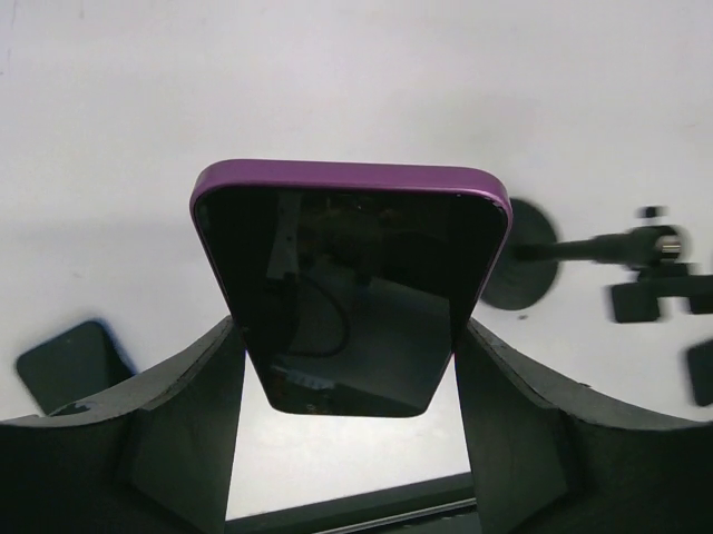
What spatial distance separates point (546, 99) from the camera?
1.482ft

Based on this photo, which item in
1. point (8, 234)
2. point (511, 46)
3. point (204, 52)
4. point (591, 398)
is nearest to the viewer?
point (591, 398)

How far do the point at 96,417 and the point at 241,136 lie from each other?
34.6 cm

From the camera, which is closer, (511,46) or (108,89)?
(108,89)

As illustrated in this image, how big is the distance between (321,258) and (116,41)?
0.362m

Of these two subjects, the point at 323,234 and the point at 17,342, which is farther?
the point at 17,342

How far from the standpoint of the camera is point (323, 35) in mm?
393

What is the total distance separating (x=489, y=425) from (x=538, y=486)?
27mm

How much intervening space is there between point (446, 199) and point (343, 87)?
34.9cm

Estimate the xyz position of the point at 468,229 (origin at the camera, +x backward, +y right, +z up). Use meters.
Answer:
(-0.094, 0.023, 0.010)

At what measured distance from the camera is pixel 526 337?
444 millimetres

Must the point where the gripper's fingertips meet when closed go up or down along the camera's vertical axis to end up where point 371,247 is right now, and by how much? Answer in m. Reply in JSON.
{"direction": "up", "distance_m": 0.023}

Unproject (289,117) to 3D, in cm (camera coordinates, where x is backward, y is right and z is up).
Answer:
(-38.5, -6.2, 13.9)

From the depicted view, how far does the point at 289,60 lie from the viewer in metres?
0.385

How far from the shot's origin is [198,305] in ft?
1.201

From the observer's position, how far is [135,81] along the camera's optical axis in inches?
13.94

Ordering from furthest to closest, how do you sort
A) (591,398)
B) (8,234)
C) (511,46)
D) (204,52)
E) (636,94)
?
(636,94)
(511,46)
(204,52)
(8,234)
(591,398)

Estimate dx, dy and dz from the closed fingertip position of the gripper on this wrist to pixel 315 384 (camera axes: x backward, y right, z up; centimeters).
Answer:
(-1.5, -1.5, -2.4)

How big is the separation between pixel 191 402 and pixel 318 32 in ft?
1.279

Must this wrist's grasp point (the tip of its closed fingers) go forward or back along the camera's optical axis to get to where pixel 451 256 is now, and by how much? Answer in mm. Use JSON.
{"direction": "back", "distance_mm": 49}

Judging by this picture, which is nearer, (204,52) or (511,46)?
(204,52)

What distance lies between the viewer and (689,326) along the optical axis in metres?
0.499

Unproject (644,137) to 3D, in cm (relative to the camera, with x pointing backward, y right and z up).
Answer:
(-48.4, 31.9, 15.3)

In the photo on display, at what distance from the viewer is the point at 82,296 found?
344 mm

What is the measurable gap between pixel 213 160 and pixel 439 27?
0.254m

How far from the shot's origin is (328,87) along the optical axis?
39.4cm

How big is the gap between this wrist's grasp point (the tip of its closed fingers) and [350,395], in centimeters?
3.8
